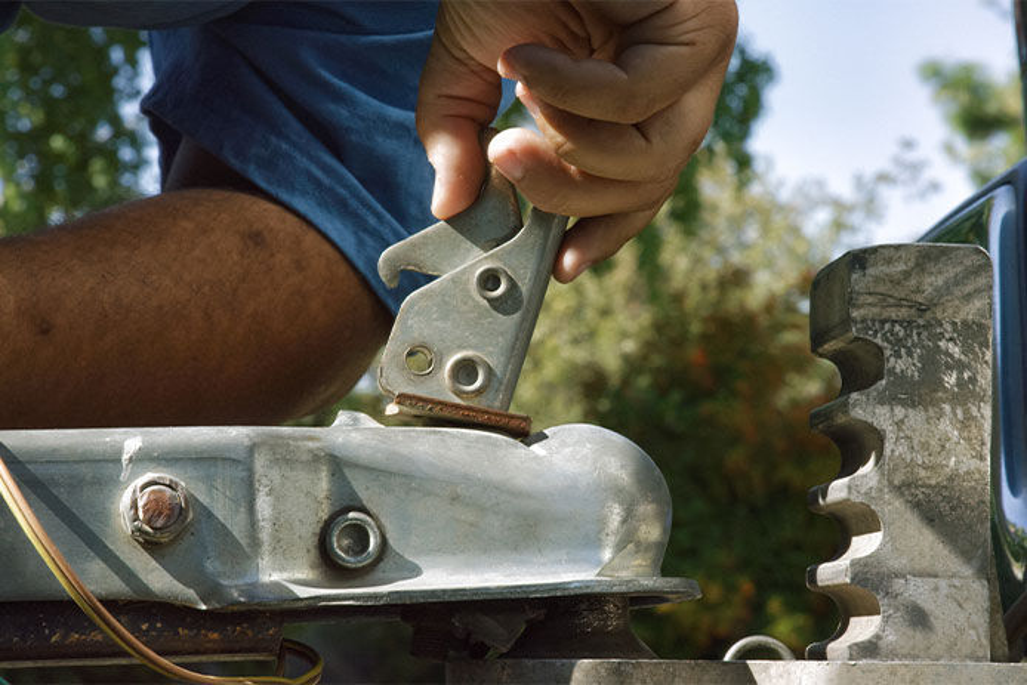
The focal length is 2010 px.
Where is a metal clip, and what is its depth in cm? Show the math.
Pixel: (468, 308)
Opposite edges: (426, 412), (512, 187)
Apparent size = √((512 - 426)² + (412 - 187)²) = 241 px
Physical size ≈ 8.6 cm
Depth = focal length × physical size / apparent size = 2010 × 8.6 / 241 = 71.7 cm
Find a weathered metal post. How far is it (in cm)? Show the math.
Pixel: (907, 451)
Opposite edges: (904, 247), (910, 659)
Apparent size = √((910 - 904)² + (659 - 247)²) = 412 px
Physical size ≈ 13.9 cm
Depth = focal length × physical size / apparent size = 2010 × 13.9 / 412 = 67.8 cm
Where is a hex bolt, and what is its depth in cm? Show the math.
Pixel: (156, 509)
Opposite edges: (133, 539), (176, 478)
Apparent size = √((176 - 133)² + (539 - 478)²) = 75 px
Physical size ≈ 2.4 cm
Depth = focal length × physical size / apparent size = 2010 × 2.4 / 75 = 64.3 cm
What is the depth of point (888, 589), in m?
0.666
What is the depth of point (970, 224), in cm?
95.2
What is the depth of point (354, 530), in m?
0.661
